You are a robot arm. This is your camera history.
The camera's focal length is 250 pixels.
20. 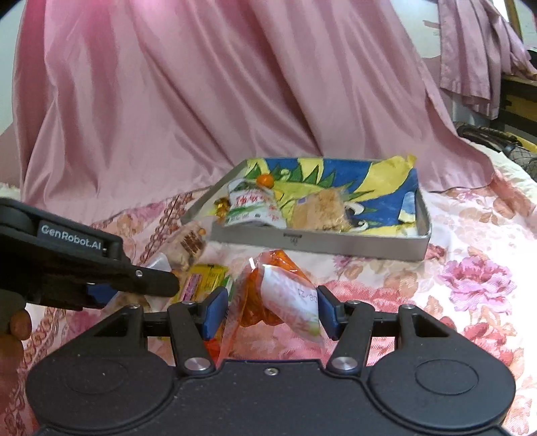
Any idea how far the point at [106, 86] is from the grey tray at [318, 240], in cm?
About 63.3 centimetres
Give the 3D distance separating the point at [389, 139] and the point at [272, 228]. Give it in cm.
About 37.8 centimetres
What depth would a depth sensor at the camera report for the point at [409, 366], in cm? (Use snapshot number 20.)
About 5.0 centimetres
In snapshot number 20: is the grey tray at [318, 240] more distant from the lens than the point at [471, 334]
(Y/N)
Y
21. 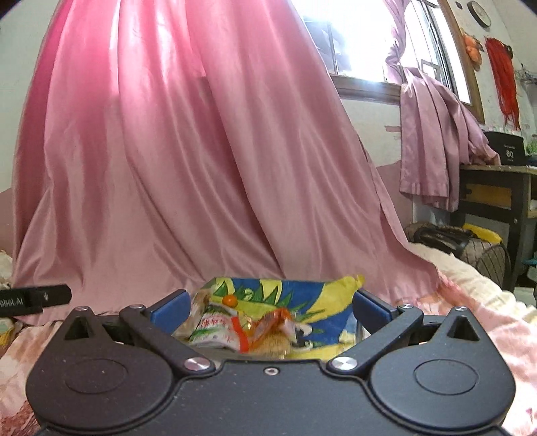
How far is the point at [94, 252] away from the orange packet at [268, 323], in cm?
About 55.9 centimetres
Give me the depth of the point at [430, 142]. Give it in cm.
About 67.1 centimetres
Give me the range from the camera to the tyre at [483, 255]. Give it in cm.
About 44.4 centimetres
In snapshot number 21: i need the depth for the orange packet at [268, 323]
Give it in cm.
About 36.3 centimetres
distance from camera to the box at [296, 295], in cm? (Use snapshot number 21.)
About 54.8 centimetres
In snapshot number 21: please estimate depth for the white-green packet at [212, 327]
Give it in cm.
About 40.6 centimetres
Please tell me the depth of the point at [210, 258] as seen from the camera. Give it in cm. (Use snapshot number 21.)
About 65.8 centimetres
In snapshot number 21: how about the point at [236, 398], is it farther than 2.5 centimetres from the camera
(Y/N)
Y
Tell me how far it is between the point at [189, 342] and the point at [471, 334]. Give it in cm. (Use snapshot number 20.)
About 26.3 centimetres
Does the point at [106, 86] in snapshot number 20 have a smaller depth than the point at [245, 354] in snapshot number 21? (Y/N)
N
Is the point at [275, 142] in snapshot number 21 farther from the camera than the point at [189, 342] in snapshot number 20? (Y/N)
Y
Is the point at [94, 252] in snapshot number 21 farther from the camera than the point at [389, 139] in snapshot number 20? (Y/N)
Y
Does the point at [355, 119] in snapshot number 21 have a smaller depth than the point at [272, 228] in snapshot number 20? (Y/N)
N
